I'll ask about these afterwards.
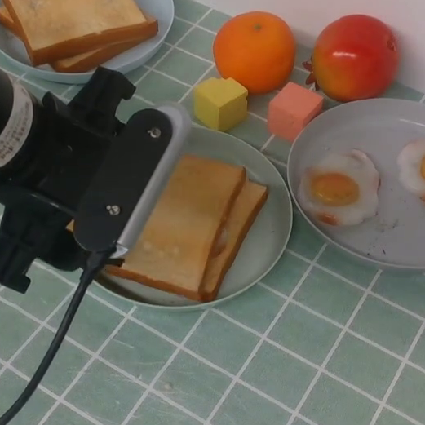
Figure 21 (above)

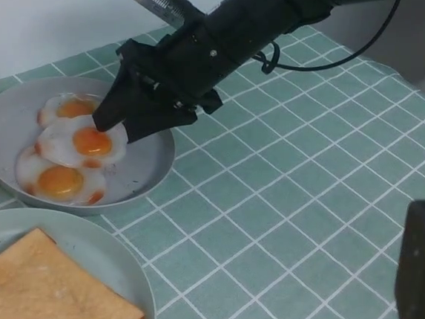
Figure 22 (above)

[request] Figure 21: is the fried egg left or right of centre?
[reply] right
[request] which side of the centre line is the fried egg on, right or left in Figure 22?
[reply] left
